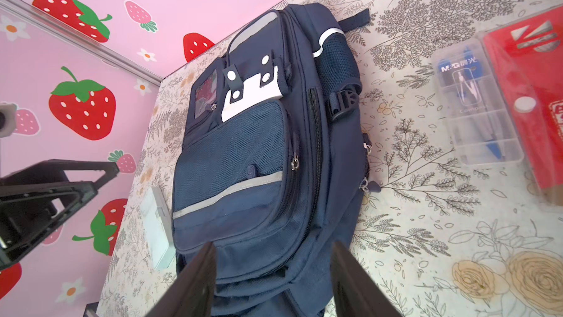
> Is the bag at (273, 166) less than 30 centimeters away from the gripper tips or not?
Yes.
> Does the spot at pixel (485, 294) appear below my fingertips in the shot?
Yes.
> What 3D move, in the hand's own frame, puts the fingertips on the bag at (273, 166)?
Right 0.3 centimeters, down 4.3 centimeters, forward 12.7 centimeters.
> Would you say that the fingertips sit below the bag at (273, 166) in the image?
Yes.
